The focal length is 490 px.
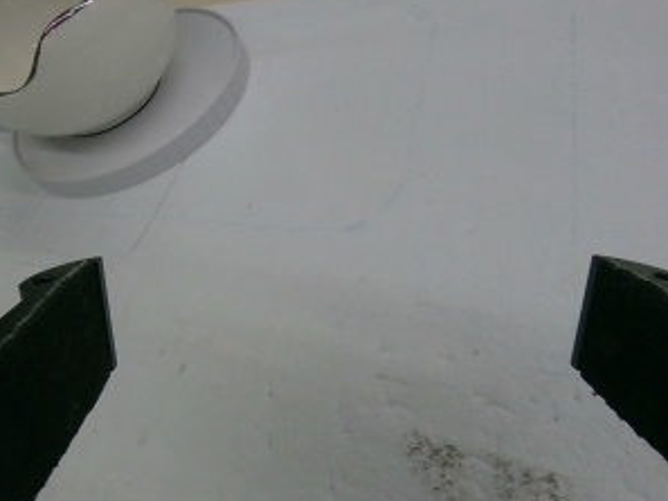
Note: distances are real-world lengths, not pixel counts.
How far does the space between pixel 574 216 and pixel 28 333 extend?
0.20 m

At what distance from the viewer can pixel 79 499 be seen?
181 mm

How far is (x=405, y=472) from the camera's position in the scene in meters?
0.17

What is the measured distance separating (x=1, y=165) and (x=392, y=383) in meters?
0.31

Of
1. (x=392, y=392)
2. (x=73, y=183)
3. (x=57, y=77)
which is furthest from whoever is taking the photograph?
(x=73, y=183)

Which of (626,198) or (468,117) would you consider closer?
(626,198)

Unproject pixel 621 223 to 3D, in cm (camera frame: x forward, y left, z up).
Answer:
(20.0, -11.1, 1.0)

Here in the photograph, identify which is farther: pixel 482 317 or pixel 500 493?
pixel 482 317

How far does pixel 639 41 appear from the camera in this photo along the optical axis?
251 mm

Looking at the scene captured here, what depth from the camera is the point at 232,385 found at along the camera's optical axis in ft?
0.64

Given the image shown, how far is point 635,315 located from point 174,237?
210 mm

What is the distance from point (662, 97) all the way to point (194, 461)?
0.25m

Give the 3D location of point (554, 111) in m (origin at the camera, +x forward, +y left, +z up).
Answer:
(0.238, -0.102, 0.065)

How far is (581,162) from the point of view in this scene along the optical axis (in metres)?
0.22

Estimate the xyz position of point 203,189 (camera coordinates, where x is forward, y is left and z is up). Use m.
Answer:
(0.261, 0.071, 0.033)

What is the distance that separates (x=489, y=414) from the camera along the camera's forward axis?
0.17m

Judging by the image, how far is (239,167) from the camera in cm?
26.5

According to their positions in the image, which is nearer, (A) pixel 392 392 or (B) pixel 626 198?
(A) pixel 392 392

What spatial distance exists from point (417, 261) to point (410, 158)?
0.193ft

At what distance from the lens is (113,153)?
0.28 meters

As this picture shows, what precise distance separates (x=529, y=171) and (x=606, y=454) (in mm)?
117

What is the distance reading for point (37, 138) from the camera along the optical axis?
0.992ft

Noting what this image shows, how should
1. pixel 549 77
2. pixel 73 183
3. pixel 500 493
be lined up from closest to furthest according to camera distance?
pixel 500 493, pixel 549 77, pixel 73 183
